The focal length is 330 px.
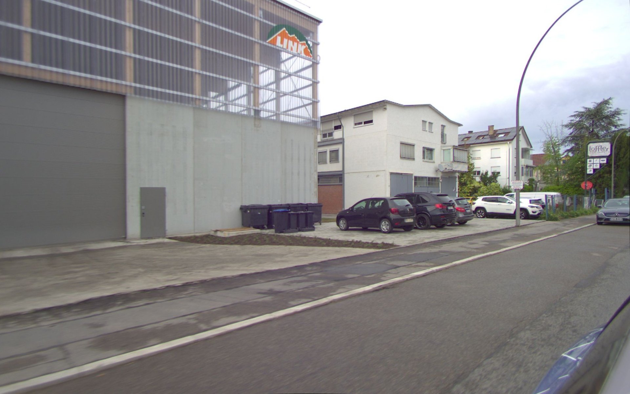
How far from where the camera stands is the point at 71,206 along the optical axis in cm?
1285

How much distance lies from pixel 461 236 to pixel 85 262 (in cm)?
1210

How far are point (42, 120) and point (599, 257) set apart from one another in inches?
714

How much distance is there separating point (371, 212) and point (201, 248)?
23.3 feet

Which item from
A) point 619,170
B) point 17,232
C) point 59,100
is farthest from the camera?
point 619,170

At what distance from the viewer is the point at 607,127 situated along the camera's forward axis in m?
42.3

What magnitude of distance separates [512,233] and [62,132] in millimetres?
17939

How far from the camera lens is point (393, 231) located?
13.6 m

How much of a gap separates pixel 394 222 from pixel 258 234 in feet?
20.0

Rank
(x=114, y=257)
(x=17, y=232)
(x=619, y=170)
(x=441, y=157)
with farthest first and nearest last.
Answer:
(x=619, y=170) > (x=441, y=157) > (x=17, y=232) > (x=114, y=257)

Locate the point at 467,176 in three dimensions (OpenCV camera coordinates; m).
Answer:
(24.31, -2.51, 50.54)

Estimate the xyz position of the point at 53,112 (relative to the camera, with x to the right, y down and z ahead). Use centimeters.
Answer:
(-987, -300, 1249)

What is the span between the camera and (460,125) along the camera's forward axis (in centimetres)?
3763

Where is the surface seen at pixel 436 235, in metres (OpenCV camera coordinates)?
(4.66, 1.49, 12.02)

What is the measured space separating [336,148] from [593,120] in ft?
124

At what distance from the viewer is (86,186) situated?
43.2ft

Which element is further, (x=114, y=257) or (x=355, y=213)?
(x=355, y=213)

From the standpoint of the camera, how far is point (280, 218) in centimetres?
1509

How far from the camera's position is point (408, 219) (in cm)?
1357

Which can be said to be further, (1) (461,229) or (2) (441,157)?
(2) (441,157)

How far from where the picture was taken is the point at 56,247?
12.2m

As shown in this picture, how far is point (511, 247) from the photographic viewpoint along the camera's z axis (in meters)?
9.61

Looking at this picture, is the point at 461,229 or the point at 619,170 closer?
the point at 461,229
